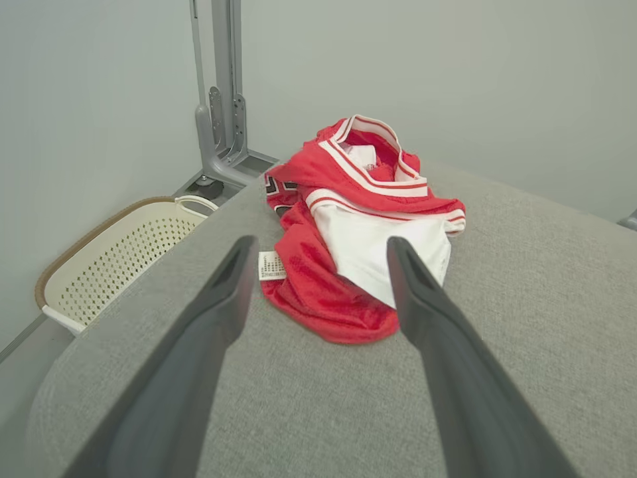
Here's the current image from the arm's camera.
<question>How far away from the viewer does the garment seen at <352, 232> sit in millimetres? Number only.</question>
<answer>241</answer>
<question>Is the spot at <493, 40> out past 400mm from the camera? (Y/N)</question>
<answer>Y</answer>
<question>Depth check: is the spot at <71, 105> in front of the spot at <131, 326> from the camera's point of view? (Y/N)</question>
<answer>N</answer>
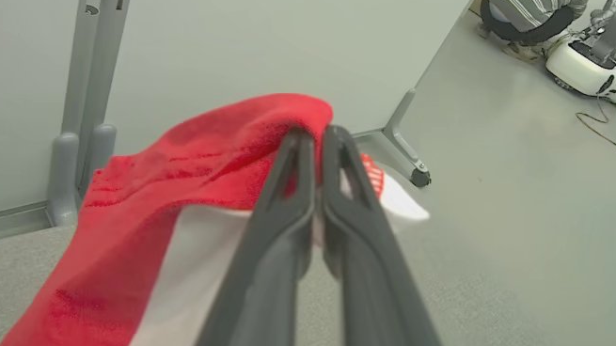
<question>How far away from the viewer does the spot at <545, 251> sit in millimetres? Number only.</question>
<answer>1404</answer>
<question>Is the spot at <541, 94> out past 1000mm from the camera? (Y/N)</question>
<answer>Y</answer>
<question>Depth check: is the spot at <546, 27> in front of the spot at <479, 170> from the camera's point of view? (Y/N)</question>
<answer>N</answer>
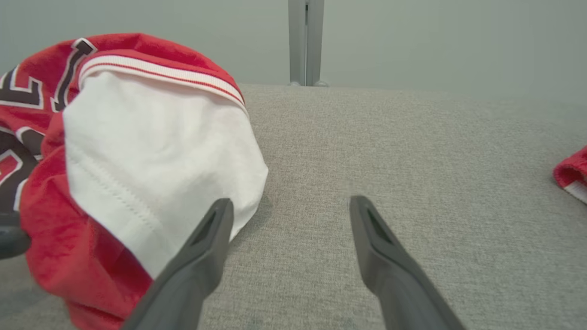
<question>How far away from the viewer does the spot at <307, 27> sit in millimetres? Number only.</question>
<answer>642</answer>
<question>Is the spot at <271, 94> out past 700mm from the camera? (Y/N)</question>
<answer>N</answer>
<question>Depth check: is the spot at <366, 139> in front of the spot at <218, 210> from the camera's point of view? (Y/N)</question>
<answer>N</answer>
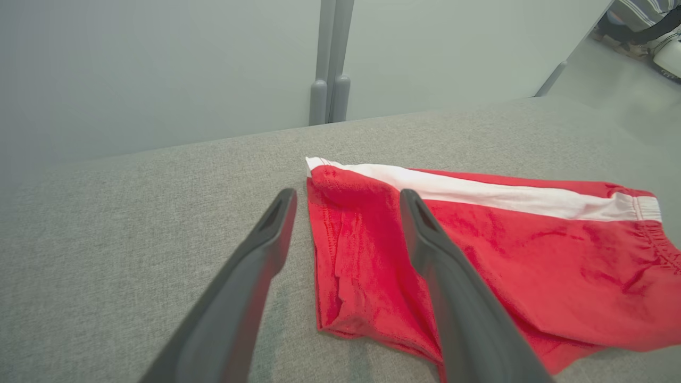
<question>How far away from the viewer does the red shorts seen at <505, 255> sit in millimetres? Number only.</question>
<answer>196</answer>
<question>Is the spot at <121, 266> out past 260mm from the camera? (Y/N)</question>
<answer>N</answer>
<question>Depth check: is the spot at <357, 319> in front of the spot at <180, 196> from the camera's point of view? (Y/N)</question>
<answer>Y</answer>
